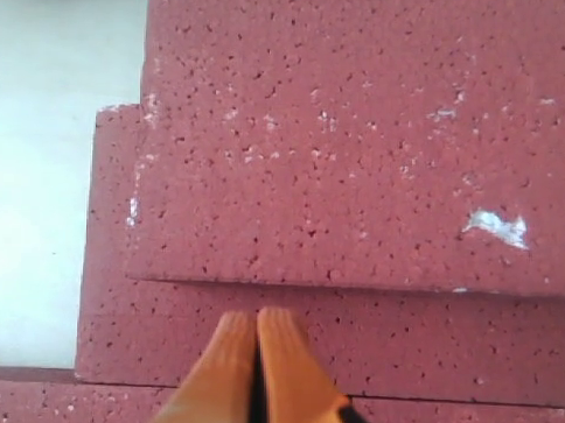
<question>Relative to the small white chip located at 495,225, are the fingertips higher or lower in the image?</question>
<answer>The fingertips are lower in the image.</answer>
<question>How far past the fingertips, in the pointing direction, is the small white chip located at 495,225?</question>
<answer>5.7 centimeters from the fingertips.</answer>
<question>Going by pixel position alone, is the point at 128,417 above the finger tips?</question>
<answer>No.</answer>
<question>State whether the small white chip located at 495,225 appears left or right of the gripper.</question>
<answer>Going by the photo, right.</answer>
